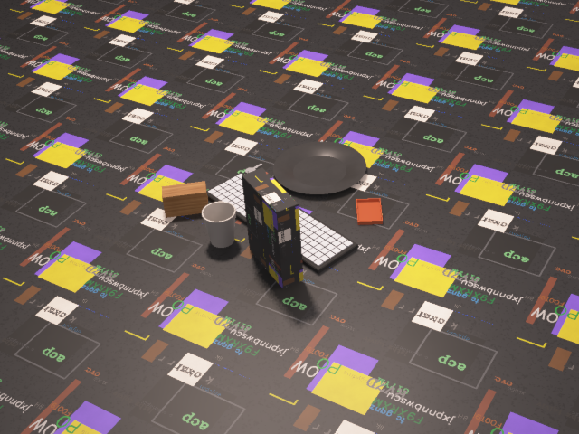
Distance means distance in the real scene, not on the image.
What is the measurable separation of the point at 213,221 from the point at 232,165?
0.299m

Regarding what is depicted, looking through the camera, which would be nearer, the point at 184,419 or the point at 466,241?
the point at 184,419

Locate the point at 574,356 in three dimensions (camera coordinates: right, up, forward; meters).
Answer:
(0.572, -0.281, 1.775)

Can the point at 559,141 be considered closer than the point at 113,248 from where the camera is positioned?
No

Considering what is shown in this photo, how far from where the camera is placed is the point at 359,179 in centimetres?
227.3

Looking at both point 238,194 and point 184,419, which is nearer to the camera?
point 184,419

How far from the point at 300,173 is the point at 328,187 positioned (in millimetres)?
107

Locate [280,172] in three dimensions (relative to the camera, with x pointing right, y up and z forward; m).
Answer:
(-0.023, 0.118, 2.327)

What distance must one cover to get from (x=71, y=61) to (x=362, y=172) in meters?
1.185

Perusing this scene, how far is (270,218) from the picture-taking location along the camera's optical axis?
6.213 ft

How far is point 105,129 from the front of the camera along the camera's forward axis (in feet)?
8.445

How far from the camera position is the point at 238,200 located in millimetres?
2232

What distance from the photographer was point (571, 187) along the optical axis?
7.285 feet

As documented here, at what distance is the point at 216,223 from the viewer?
2054 mm

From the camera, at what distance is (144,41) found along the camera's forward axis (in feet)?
9.907

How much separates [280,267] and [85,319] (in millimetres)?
446

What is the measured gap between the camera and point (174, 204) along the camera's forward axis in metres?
2.199
